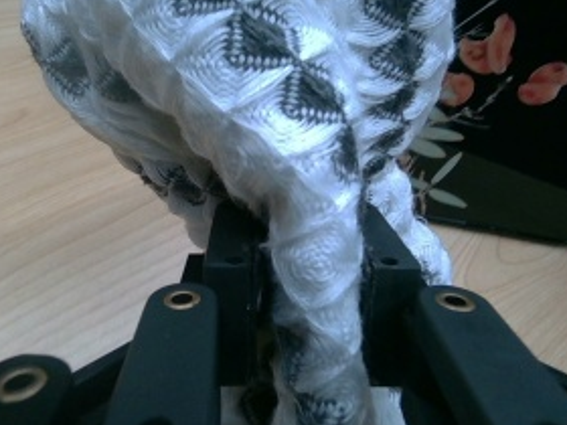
Please report the distance between the lens and the spot at pixel (27, 217). -> 0.189m.
Which lies at a shorter distance from the camera: the cloth at (266, 116) or the spot at pixel (371, 138)? -> The cloth at (266, 116).
Estimate the distance between the camera and the spot at pixel (339, 399). -> 0.077m.
What's the distance from my viewpoint to the spot at pixel (416, 288)? -> 0.079m.
Compute the depth of the spot at pixel (280, 306) in camera coordinates. -> 0.078m.
How far away does the spot at pixel (509, 308) sit from the point where this was shot? -> 0.202m.
